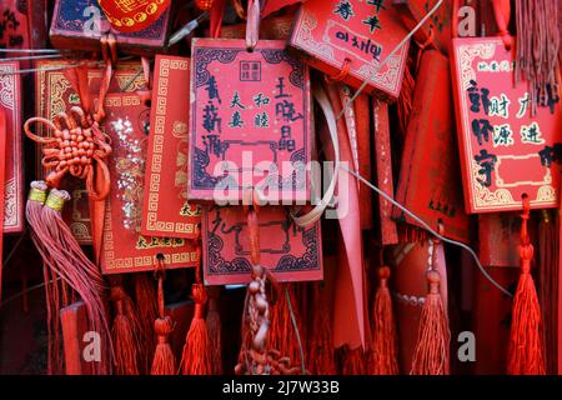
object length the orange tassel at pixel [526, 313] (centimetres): 11.0
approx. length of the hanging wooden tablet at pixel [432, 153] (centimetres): 11.0
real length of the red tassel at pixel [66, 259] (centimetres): 11.9
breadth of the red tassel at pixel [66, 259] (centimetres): 2.3
